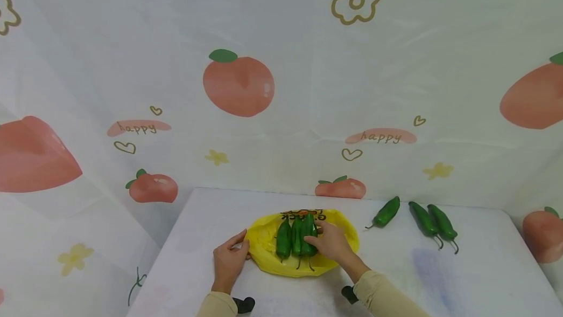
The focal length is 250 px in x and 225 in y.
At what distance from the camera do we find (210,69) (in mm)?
518

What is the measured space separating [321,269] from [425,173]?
0.391 metres

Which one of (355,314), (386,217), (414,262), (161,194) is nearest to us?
(355,314)

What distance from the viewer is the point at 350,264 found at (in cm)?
49.7

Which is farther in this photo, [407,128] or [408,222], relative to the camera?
[408,222]

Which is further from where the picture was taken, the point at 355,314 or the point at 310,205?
the point at 310,205

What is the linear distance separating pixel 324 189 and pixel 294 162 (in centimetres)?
15.6

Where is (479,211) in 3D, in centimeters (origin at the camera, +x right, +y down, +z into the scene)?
(59.4, 17.5, 73.7)

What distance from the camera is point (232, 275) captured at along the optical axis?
585 mm

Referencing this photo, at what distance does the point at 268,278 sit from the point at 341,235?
226mm

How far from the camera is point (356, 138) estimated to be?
60.4cm

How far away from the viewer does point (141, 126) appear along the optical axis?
0.644 metres

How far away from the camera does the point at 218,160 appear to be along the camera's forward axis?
0.745 meters

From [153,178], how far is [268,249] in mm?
429

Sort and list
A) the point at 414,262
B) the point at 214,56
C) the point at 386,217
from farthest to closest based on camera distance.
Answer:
1. the point at 386,217
2. the point at 414,262
3. the point at 214,56

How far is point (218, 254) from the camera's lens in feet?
2.014

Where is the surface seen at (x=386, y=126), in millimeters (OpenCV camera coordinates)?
(238, -80, 569)

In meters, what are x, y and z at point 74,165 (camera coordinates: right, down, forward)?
(-0.383, 0.014, 0.471)

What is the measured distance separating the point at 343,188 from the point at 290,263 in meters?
0.290

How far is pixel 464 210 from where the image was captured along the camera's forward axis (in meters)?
0.743

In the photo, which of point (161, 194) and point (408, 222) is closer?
point (408, 222)

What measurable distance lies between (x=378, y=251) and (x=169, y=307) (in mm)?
544

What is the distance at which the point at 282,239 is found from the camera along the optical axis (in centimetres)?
67.7
